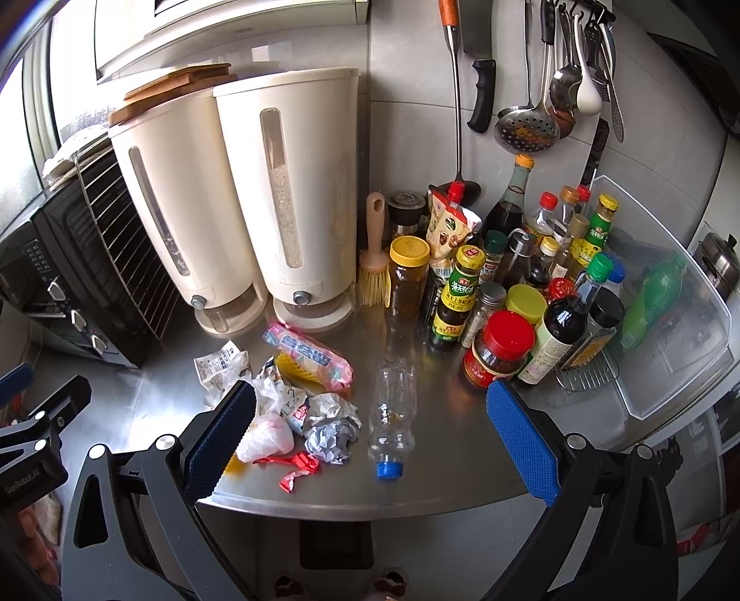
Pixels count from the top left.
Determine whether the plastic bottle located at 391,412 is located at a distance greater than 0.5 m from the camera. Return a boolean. false
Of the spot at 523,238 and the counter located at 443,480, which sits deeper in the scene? the spot at 523,238
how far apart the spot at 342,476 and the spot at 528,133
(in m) 0.574 m
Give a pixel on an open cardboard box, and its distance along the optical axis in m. No open cardboard box in view, so I can't say.
